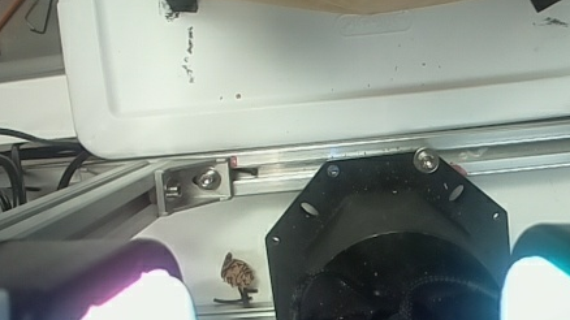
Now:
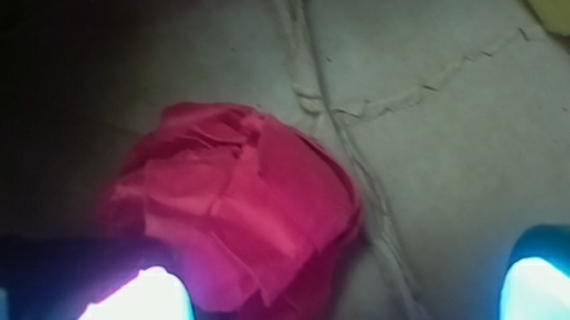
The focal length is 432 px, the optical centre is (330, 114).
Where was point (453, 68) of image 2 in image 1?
out of view
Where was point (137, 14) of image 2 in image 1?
out of view
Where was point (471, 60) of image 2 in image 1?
out of view
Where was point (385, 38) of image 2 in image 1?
out of view
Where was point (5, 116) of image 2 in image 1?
out of view
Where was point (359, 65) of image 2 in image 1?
out of view
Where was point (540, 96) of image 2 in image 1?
out of view
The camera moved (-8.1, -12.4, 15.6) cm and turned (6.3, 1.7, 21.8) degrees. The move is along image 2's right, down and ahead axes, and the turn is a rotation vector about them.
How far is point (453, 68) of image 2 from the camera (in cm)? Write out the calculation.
Same point in image 1: out of view, so can't triangulate
Estimated depth ≈ 12.2 cm
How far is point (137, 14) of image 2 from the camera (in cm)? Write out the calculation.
Same point in image 1: out of view, so can't triangulate
Estimated depth ≈ 11.5 cm
